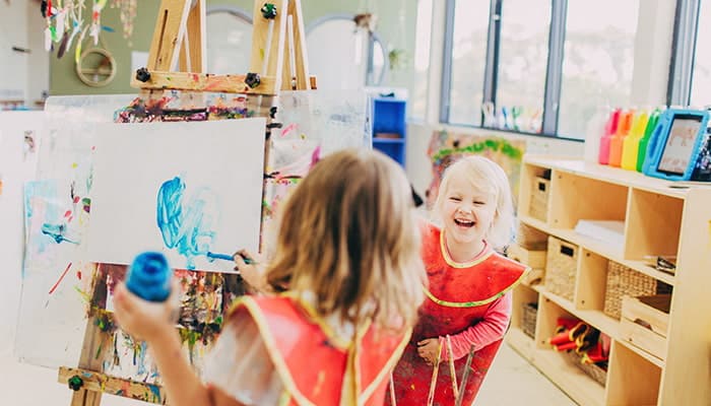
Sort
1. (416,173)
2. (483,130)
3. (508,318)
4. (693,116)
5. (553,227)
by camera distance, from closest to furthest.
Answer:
(508,318), (693,116), (553,227), (483,130), (416,173)

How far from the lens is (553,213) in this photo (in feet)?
10.7

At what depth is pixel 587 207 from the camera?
3.28 m

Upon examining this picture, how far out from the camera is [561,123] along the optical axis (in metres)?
4.16

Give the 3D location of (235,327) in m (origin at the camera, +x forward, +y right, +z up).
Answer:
(1.11, -0.18, -0.19)

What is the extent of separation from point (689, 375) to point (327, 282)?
5.87 feet

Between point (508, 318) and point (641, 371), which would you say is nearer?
point (508, 318)

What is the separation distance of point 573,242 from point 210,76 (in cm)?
177

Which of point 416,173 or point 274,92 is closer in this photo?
point 274,92

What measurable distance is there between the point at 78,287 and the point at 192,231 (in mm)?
399

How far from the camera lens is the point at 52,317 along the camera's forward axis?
6.88 feet

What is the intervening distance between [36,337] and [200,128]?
0.78 meters

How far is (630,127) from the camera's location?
3057 mm

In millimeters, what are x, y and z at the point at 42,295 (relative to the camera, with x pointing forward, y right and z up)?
(2127, -916, -272)

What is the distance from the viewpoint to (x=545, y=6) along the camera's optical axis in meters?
4.36

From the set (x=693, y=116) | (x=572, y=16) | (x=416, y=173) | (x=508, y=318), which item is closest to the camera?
(x=508, y=318)

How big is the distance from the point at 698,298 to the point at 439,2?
13.3 feet

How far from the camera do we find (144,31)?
23.1 ft

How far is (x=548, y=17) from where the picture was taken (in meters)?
4.31

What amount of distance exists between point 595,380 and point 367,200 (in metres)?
2.31

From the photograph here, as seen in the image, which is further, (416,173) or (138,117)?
(416,173)

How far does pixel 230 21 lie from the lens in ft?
23.6

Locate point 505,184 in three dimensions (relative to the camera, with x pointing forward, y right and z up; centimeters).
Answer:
(186, 38, 5)
